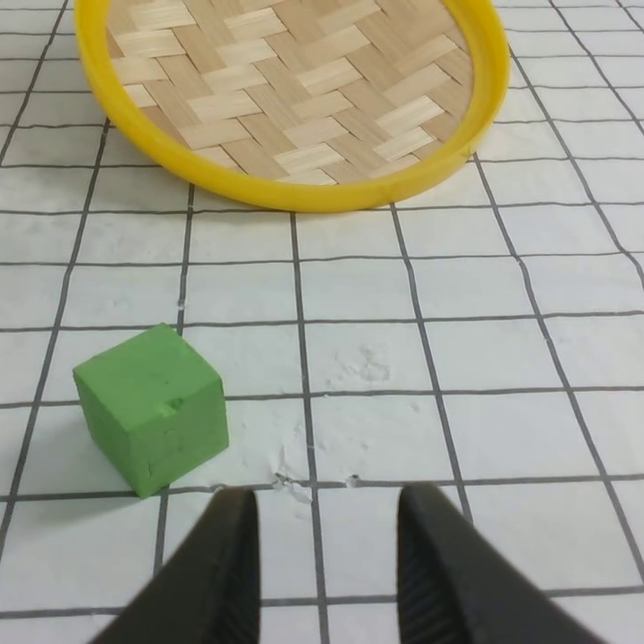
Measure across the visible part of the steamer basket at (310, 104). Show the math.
Real size: about 19.8 cm
Opposite edges: (102, 105), (499, 105)
Size in pixels = 499 - 102 = 397 px
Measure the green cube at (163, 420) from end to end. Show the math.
Real size: about 4.6 cm
Opposite edges: (119, 345), (192, 468)
Size in pixels = sqrt((192 - 119)^2 + (468 - 345)^2) = 143 px
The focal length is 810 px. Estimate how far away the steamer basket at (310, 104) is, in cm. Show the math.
Distance = focal length * real size / size in pixels = 810 * 19.8 / 397 = 40.4 cm
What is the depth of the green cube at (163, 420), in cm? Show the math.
Distance = focal length * real size / size in pixels = 810 * 4.6 / 143 = 26.1 cm
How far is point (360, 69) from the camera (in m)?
0.45
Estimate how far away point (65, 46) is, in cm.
51.4
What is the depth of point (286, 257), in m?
0.35
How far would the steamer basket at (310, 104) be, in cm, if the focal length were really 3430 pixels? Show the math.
Distance = focal length * real size / size in pixels = 3430 * 19.8 / 397 = 171.1 cm
